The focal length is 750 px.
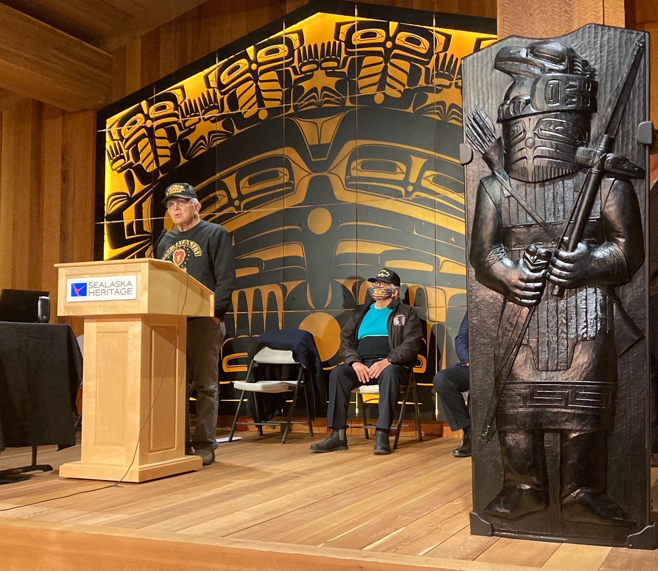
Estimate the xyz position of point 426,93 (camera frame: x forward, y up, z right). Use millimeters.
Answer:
(6188, 1589, 805)

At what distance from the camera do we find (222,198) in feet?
22.4

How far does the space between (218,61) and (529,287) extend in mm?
5167

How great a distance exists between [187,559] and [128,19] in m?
6.15

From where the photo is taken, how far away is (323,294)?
6.41m

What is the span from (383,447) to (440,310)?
1518 millimetres

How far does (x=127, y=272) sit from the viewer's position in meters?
3.74

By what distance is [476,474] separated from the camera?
259 centimetres

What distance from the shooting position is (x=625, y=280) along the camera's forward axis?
2.42 m

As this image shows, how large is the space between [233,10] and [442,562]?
6029mm

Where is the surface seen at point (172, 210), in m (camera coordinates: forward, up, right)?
(4.67, 0.47, -0.98)

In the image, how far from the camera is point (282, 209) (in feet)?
21.7

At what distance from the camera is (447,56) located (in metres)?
6.11

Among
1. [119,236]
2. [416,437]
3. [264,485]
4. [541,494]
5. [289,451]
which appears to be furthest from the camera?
[119,236]

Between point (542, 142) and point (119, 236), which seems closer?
point (542, 142)

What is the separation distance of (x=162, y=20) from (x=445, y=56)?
2.88m

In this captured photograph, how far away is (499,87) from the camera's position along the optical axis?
2.60 meters

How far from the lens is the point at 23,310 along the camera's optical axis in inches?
171

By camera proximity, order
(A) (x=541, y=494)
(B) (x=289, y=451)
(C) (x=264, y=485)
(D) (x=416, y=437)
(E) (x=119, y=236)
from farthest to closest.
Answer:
(E) (x=119, y=236)
(D) (x=416, y=437)
(B) (x=289, y=451)
(C) (x=264, y=485)
(A) (x=541, y=494)

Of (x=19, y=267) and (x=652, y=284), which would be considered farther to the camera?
(x=19, y=267)

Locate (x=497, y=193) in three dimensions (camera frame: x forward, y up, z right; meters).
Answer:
(2.59, 0.32, 0.58)

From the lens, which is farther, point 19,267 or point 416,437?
point 19,267

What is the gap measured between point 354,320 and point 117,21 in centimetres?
391
